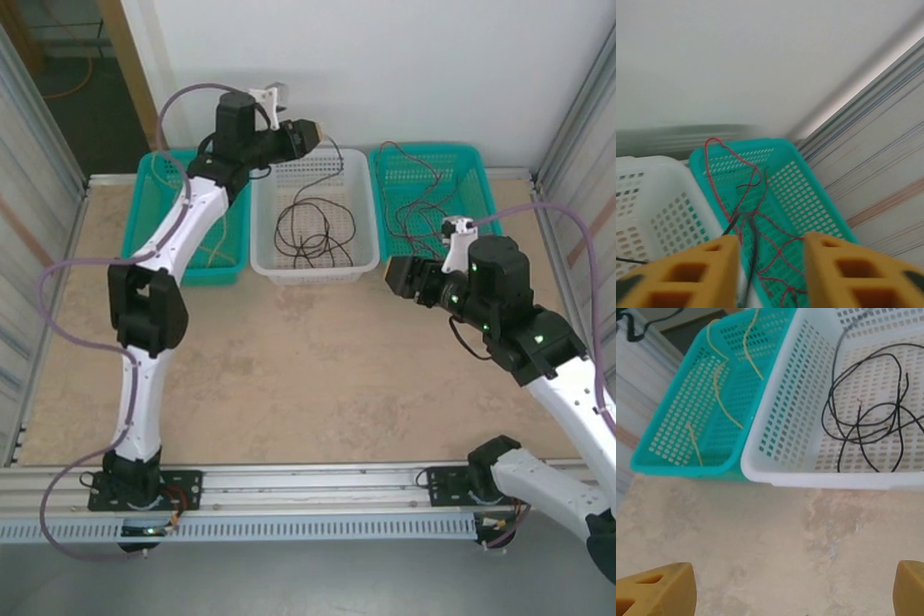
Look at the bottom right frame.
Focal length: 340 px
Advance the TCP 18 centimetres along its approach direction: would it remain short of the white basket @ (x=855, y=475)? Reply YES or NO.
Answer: YES
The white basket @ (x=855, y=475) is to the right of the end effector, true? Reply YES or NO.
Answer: YES
